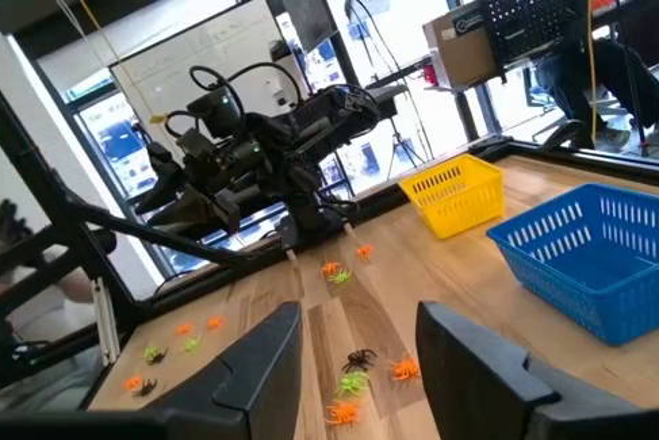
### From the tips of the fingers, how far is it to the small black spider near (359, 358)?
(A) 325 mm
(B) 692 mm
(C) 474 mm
A

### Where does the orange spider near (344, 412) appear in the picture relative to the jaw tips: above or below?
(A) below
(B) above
A

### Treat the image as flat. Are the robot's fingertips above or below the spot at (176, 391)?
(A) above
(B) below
A

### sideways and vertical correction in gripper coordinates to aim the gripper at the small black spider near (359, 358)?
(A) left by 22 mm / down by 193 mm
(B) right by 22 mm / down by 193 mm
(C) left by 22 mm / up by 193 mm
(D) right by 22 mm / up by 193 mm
B

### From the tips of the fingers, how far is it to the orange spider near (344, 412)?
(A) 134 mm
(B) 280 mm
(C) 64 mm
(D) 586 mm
B

